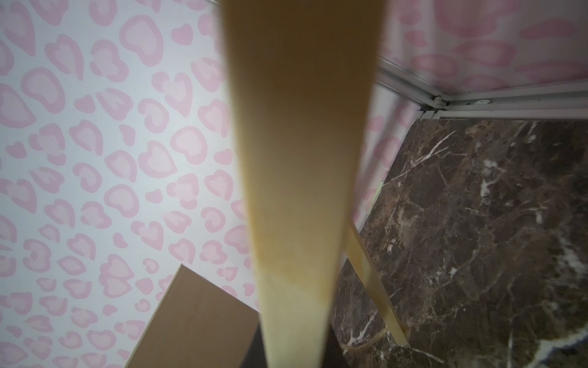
the depth at the spot at (x=487, y=234)? Answer in m.
0.221 metres.
the depth at the spot at (x=98, y=308)? Answer in m.
0.519 metres.
the depth at the spot at (x=94, y=189)? Answer in m.
0.436 metres.
the depth at the spot at (x=481, y=289)? Answer in m.
0.210 metres.
